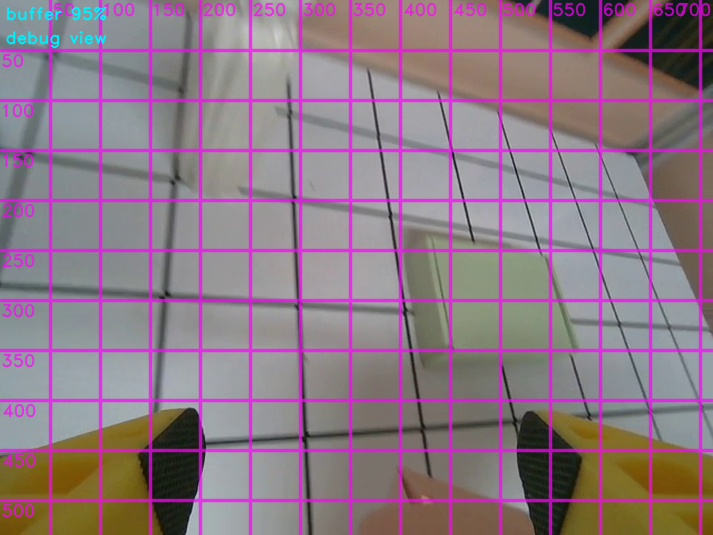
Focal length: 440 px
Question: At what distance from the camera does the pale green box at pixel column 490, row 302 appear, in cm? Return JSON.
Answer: {"result_cm": 38.7}

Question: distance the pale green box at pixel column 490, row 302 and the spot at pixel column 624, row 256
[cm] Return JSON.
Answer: {"result_cm": 31.7}

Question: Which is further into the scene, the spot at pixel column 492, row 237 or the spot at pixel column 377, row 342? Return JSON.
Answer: {"result": "spot at pixel column 492, row 237"}

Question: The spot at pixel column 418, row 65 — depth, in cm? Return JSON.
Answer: {"result_cm": 55.4}

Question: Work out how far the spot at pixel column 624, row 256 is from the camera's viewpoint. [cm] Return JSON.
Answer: {"result_cm": 58.6}

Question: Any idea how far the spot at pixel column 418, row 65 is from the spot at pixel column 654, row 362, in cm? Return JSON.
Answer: {"result_cm": 46.2}

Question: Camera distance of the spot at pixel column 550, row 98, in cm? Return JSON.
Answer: {"result_cm": 63.7}

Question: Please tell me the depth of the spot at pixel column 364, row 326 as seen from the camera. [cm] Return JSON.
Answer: {"result_cm": 37.1}

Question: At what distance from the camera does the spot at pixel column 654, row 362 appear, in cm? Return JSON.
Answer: {"result_cm": 51.9}

